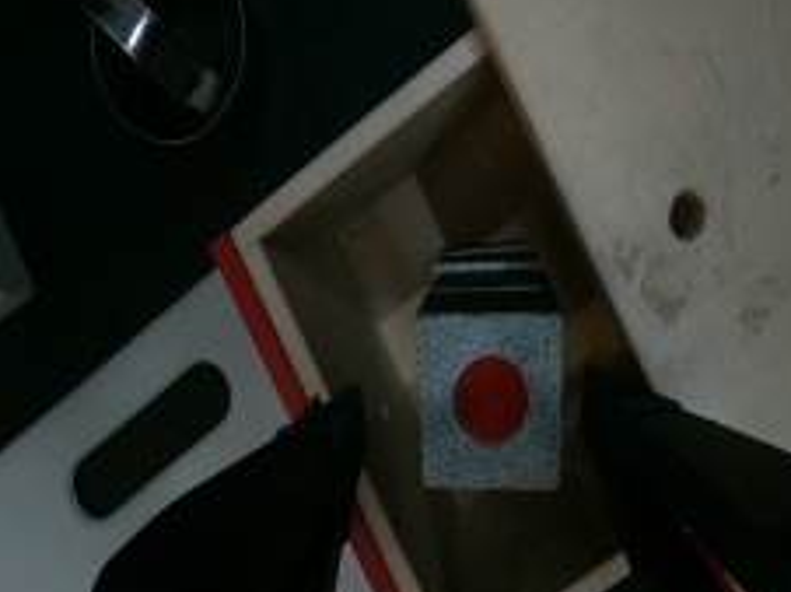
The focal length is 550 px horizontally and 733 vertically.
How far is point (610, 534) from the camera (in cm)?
17.0
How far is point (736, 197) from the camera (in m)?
0.14
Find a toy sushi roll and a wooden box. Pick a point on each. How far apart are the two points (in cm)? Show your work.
Toy sushi roll: at (491, 390), depth ≈ 13.5 cm
Wooden box: at (488, 190), depth ≈ 25.3 cm
Gap in the image plane ≈ 6.1 cm
Depth gap = 25.3 − 13.5 = 11.8 cm
Total distance = √(gap in the image plane² + depth gap²) = √(6.1² + 11.8²) = 13.3 cm
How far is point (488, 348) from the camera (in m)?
0.13
